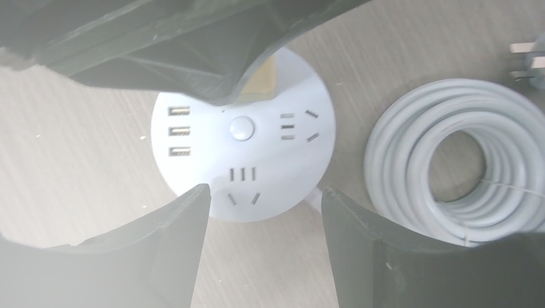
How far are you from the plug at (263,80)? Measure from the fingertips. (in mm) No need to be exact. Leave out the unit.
57
